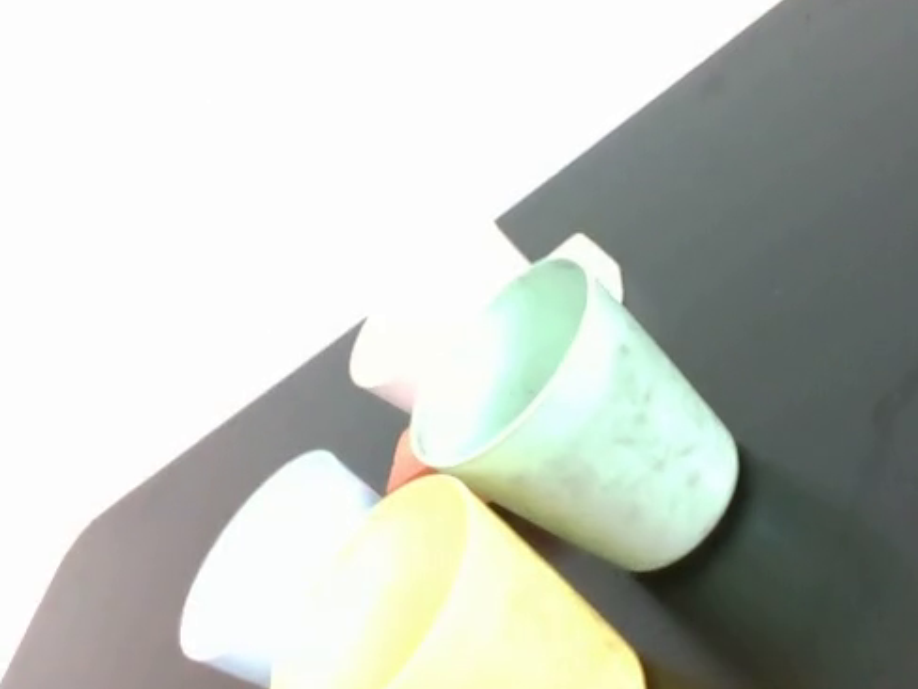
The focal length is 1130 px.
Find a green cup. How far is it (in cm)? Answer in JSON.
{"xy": [585, 416], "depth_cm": 32.2}
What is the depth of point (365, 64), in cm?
62.3
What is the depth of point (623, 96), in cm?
63.0
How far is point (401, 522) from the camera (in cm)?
32.2
